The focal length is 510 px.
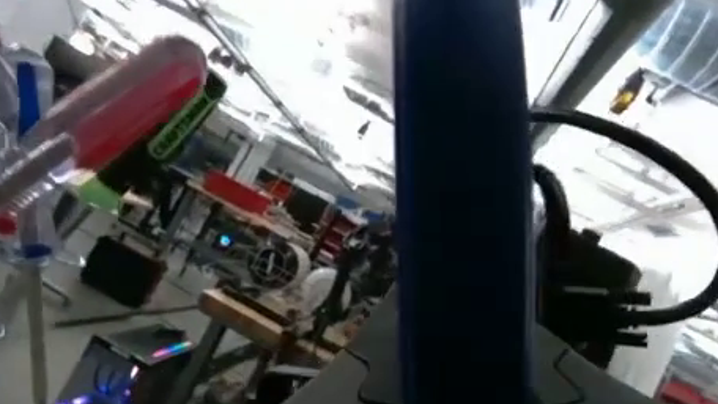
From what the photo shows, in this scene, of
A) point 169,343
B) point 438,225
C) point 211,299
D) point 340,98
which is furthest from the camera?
point 340,98

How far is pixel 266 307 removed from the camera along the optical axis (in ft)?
6.91

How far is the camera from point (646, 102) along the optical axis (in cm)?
324.0

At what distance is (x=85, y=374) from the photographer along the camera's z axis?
2016 millimetres

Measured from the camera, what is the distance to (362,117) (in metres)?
5.25

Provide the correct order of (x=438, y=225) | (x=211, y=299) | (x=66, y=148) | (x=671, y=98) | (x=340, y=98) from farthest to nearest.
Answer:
(x=340, y=98), (x=671, y=98), (x=211, y=299), (x=66, y=148), (x=438, y=225)

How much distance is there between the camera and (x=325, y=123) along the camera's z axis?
5327 mm

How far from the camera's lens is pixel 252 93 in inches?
214.37

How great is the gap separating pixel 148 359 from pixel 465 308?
219.5cm

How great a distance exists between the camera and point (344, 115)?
528.4 cm

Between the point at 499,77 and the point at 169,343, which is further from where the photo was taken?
the point at 169,343

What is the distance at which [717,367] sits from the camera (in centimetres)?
376.4

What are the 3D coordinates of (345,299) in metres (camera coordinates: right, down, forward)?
(-0.054, 0.422, 2.201)

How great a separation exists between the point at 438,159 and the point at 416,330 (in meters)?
0.02

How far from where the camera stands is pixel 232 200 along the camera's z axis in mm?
5300

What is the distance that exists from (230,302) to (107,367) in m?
0.53

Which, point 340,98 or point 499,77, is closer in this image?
point 499,77

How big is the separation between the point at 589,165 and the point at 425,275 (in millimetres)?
4637

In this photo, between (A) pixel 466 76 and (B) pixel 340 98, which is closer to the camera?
(A) pixel 466 76

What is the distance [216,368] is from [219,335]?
23.5cm

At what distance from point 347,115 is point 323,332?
3.50 m

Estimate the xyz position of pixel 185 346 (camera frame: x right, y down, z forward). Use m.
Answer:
(-0.750, 0.630, 2.247)

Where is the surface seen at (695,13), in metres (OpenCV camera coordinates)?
(1.710, -0.964, 2.484)
